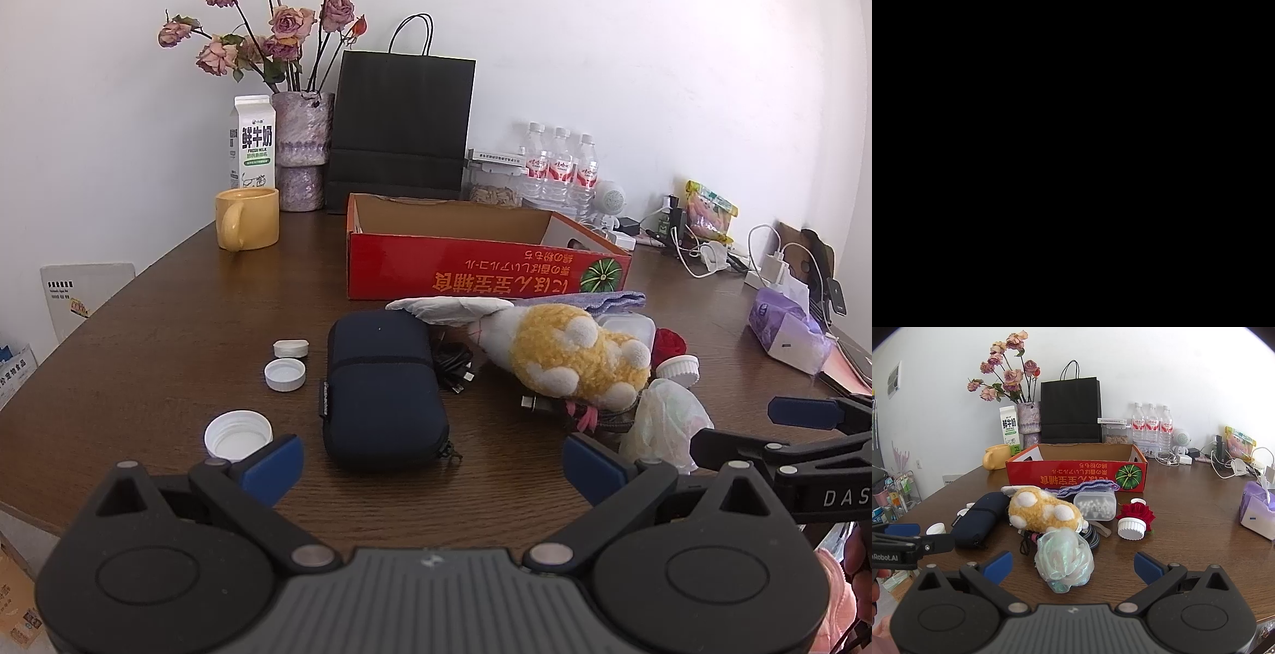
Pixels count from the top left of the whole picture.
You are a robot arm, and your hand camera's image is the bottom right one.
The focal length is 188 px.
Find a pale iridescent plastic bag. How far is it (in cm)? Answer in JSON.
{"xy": [1064, 560], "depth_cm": 17.2}
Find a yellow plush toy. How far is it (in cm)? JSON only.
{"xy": [1043, 514], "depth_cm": 23.0}
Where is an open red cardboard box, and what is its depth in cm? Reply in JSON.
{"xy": [1076, 475], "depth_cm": 40.9}
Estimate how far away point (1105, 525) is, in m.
0.30
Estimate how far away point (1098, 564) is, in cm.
23.1
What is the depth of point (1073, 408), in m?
0.69
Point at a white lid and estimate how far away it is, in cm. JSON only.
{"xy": [1131, 528], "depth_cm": 23.8}
